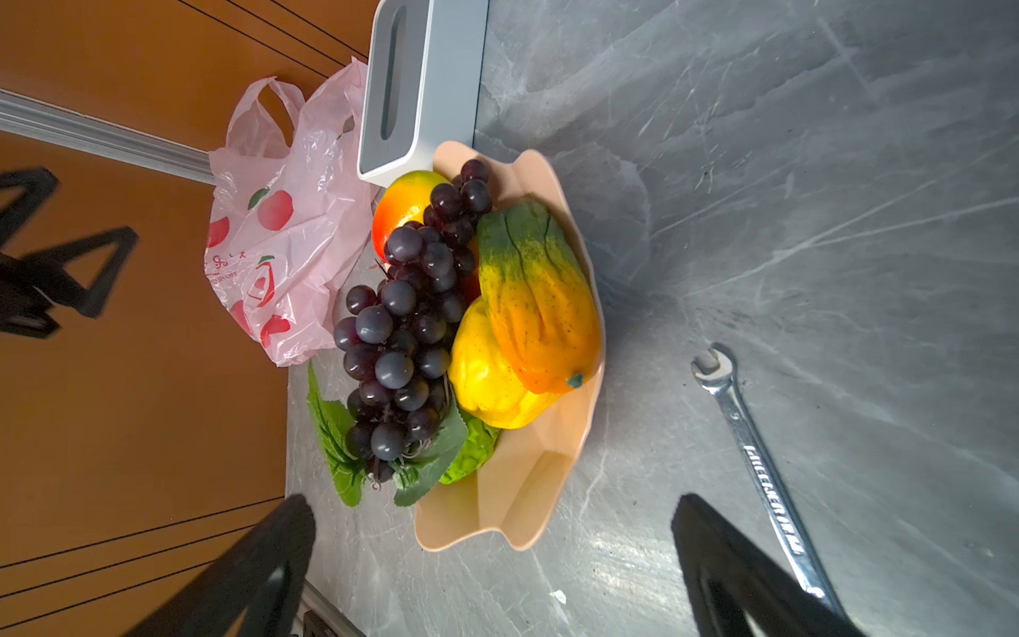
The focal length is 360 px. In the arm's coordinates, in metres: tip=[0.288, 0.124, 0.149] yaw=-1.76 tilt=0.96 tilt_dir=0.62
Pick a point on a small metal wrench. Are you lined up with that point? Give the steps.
Small metal wrench: at (716, 381)
Going straight down, the gripper lands at: (687, 441)
Error right in the picture ≈ 0.018 m
Error up in the picture ≈ 0.030 m
Picture right, in the arm's axes = (cos(yaw), sin(yaw)) = (cos(-1.76), sin(-1.76)) = (-0.188, -0.982)
Picture up, in the arm's axes = (-sin(yaw), cos(yaw)) = (0.982, -0.188)
Move = error right * picture right + error up * picture up = 0.018 * (-0.188, -0.982) + 0.030 * (0.982, -0.188) = (0.026, -0.023) m
Goal = tip + move = (0.288, 0.124) + (0.026, -0.023) = (0.314, 0.101) m
Distance to move = sqrt(0.026^2 + (-0.023)^2) = 0.035 m
Lined up (within 0.02 m)? 0.035 >= 0.02, so no
